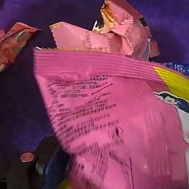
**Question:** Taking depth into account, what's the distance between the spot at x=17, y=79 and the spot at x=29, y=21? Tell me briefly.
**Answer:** The distance is about 7.2 cm.

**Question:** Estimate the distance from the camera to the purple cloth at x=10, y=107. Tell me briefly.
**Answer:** The purple cloth at x=10, y=107 sits about 17.2 cm away.

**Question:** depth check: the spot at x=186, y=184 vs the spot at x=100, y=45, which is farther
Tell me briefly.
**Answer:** The spot at x=100, y=45 is deeper.

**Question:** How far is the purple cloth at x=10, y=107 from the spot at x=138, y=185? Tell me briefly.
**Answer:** About 14.3 cm.

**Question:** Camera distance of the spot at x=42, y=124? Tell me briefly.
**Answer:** I'd say 16.3 cm.

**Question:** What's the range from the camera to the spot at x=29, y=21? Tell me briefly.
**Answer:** Roughly 20.1 cm from the viewpoint.

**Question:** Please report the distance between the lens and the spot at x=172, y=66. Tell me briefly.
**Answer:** Maybe 14.1 cm.

